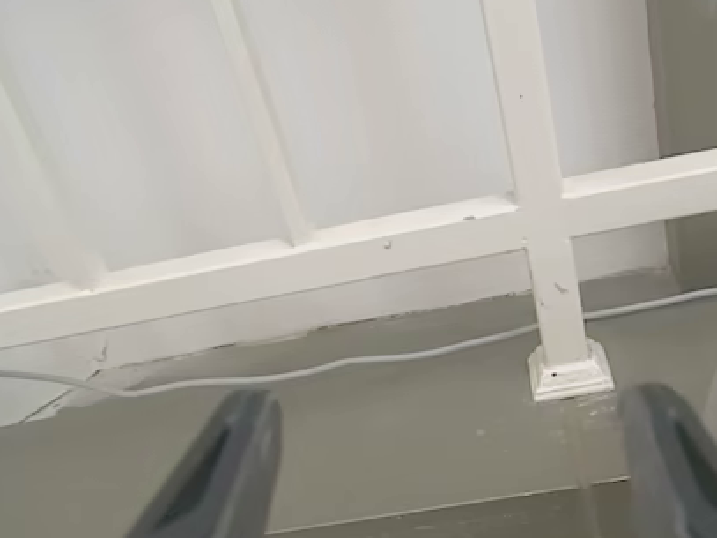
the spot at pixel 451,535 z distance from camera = 0.67 m
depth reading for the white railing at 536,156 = 0.67 m
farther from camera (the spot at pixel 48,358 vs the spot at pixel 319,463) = the spot at pixel 48,358
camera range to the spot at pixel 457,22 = 0.88 m
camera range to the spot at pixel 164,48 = 0.91 m
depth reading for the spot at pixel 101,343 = 1.02 m
